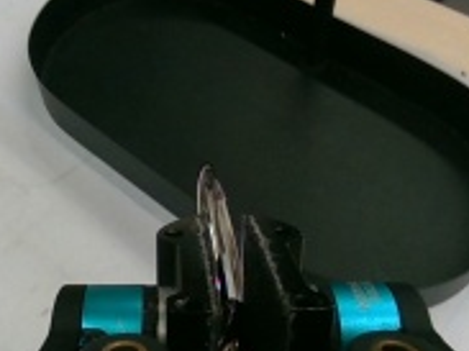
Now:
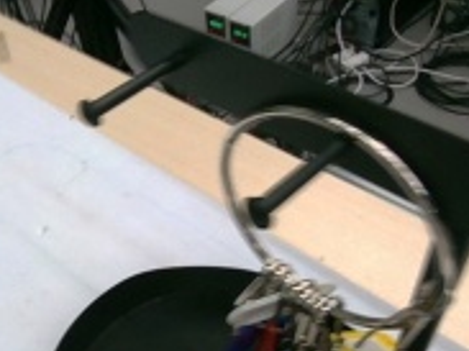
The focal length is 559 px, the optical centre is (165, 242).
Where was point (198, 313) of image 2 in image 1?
[160, 10]
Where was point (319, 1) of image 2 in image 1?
out of view
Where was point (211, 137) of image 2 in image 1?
out of view
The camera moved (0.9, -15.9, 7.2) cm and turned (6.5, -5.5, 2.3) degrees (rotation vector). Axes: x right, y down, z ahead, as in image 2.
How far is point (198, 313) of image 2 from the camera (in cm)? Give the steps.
Match in image 1: (160, 10)
Lens distortion: small
Corrected for the turn = (160, 10) rotated by (-6.5, 5.5, -2.3) degrees = (205, 80)
Disparity in y = 80 - 313 = -233 px
Pixels from centre = 80 - 242 = -162 px
Depth = (focal length * move down - pixels from centre * move ahead) / disparity = (559 * (-15.9) - (-162) * 7.2) / (-233) = (-8888.1 - (-1166.4)) / (-233) = -7721.7 / (-233) = 33.1 cm
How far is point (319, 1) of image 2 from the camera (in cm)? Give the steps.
Match in image 1: out of view, so can't triangulate
Depth: about 161.4 cm
